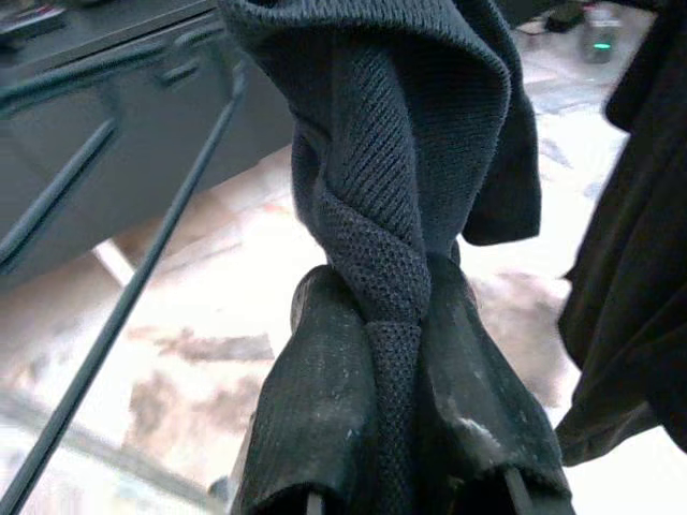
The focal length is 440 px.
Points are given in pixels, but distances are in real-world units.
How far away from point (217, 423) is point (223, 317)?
0.767 ft

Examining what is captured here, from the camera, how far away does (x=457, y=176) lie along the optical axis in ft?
0.288

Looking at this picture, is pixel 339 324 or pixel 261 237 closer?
pixel 339 324

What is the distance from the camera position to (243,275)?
3.395 feet

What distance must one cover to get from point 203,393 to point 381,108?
2.960 ft

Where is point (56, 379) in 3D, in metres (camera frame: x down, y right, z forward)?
(0.256, -0.616, 0.915)

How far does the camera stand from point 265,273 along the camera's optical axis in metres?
1.032

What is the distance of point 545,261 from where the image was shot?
0.982m

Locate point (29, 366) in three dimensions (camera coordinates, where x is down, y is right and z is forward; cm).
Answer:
(23.5, -69.3, 94.2)

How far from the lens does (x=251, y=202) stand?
1.183 meters

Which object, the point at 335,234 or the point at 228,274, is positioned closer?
the point at 335,234

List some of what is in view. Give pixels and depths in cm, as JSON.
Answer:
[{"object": "ribbed black knit garment", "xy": [397, 182], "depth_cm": 6.6}]

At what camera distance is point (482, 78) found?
0.073 meters

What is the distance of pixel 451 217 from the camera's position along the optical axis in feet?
0.306

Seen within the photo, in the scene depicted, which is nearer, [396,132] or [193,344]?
[396,132]

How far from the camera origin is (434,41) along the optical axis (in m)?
0.065

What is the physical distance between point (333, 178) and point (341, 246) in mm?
11

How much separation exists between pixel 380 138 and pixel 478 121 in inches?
1.00
